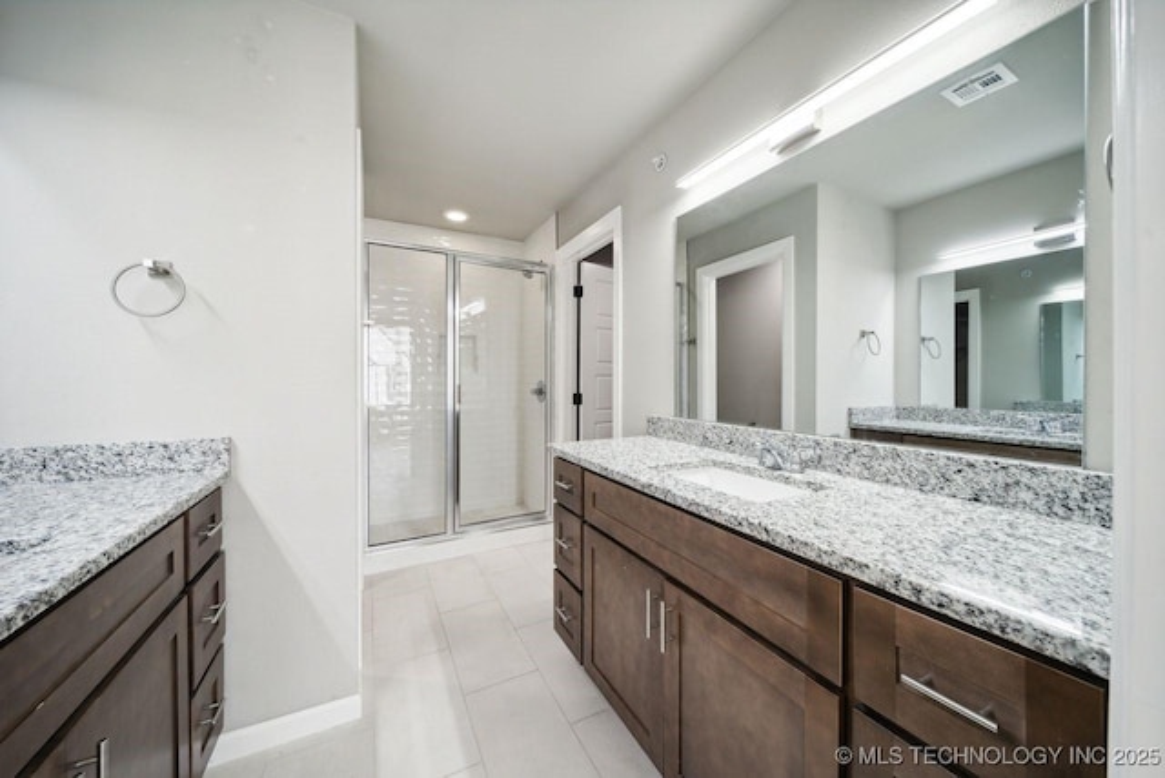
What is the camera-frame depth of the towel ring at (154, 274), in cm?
126.5
